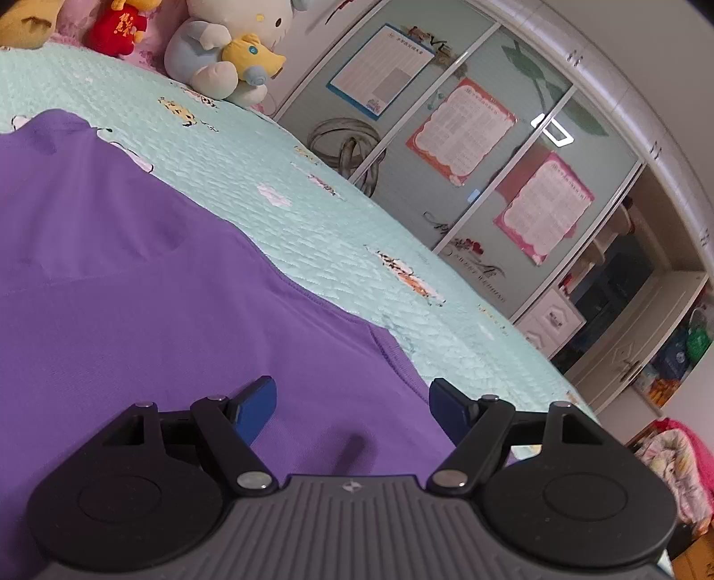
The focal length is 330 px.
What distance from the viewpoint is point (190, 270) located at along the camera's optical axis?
0.163 meters

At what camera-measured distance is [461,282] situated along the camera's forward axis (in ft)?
3.244

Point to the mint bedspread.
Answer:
(313, 214)

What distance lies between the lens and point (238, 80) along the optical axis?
748mm

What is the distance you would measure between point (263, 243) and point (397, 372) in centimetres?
14.8

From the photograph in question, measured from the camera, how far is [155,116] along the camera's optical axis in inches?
12.90

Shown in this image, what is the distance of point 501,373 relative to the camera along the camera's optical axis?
48.5 centimetres

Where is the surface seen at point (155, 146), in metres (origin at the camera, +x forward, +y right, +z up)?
(0.262, -0.196, 0.154)

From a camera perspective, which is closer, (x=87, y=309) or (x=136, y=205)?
(x=87, y=309)

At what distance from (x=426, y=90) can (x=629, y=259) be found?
9.019ft

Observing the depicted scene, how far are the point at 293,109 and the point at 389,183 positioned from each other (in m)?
0.822

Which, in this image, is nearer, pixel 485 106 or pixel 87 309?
pixel 87 309

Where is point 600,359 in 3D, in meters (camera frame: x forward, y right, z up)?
(2.398, 2.300, -0.539)

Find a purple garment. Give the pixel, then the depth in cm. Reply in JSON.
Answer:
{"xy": [134, 304], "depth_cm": 11.8}

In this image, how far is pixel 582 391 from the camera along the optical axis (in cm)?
230.0

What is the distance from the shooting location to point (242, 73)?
750 millimetres

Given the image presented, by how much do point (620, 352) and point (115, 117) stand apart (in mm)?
3250

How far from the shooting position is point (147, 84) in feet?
1.402

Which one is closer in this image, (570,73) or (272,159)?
(272,159)
